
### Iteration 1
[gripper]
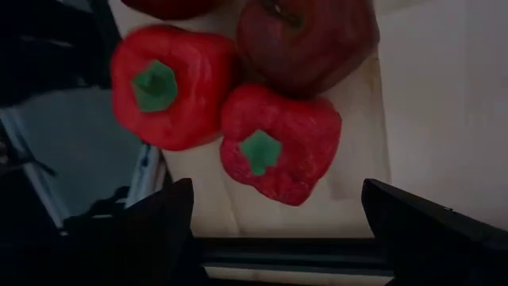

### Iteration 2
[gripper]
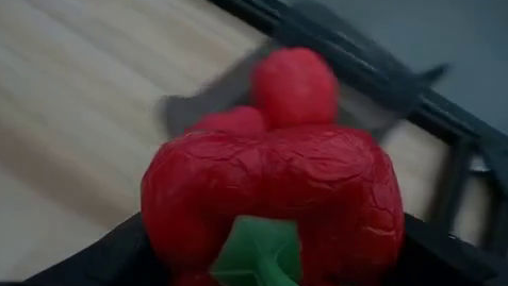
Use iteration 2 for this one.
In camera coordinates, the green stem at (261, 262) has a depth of 68 mm.
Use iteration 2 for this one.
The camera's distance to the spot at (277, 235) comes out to 70 mm.
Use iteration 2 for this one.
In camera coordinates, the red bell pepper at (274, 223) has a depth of 70 mm.
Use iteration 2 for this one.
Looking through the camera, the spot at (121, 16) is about 368 mm away.
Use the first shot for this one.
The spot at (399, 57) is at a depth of 158 mm.
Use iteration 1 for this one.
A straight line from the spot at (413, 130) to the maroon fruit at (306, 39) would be 112 mm long.
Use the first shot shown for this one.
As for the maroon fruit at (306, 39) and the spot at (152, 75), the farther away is the spot at (152, 75).
